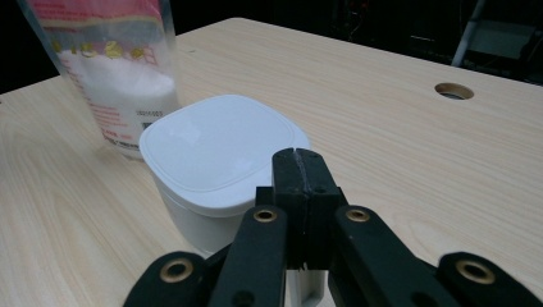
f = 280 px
> Which is the more faraway one, the surface at x=141, y=37 or the surface at x=526, y=173? Tell me briefly.
Probably the surface at x=526, y=173.
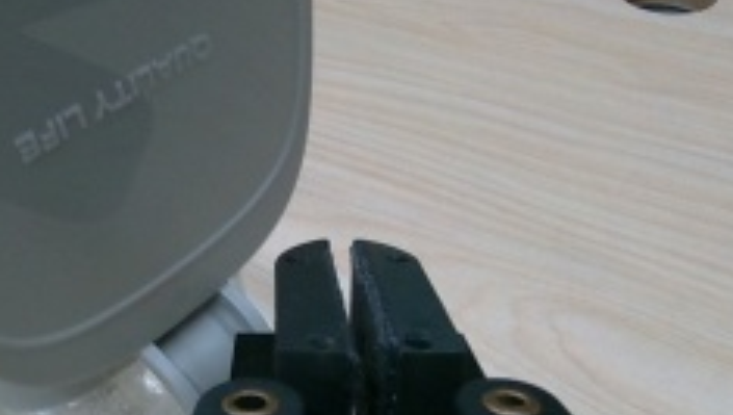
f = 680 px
> Which is the more faraway one, the surface at x=497, y=1 or the surface at x=407, y=244? Tell me briefly.
Probably the surface at x=497, y=1.
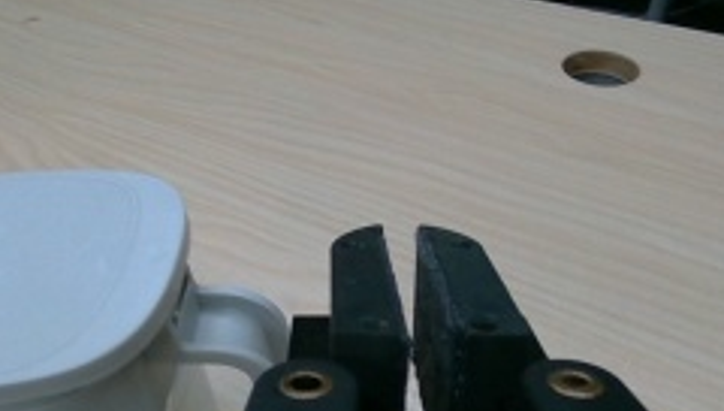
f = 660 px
> Which is the more faraway one, the surface at x=390, y=228 or the surface at x=348, y=113? Tell me briefly.
Probably the surface at x=348, y=113.
